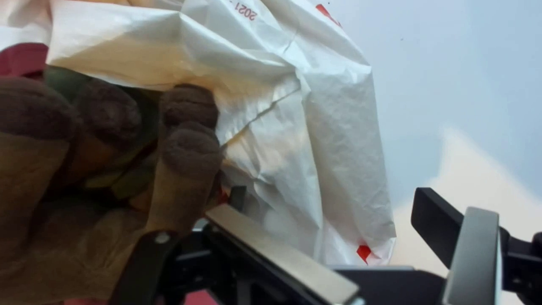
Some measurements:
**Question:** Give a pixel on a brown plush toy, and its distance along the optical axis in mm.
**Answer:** x=182, y=169, 130 mm

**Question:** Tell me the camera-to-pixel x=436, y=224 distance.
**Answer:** ~141 mm

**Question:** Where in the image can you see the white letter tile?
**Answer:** not in view

